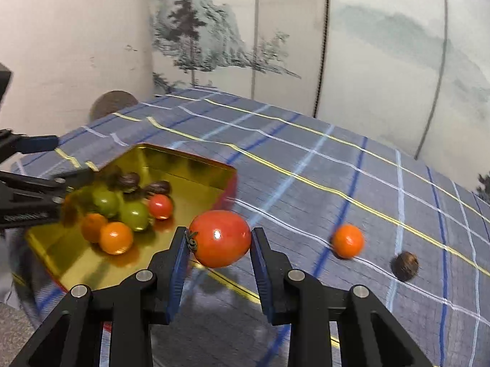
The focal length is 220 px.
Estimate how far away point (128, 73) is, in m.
1.63
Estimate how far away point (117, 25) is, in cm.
132.9
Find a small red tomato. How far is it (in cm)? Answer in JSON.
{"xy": [159, 205], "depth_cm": 26.4}
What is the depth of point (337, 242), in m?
0.22
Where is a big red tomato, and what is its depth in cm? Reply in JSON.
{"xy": [221, 234], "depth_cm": 10.6}
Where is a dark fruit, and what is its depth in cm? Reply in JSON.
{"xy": [399, 261], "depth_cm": 18.8}
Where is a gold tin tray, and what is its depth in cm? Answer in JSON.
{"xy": [202, 183], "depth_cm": 33.2}
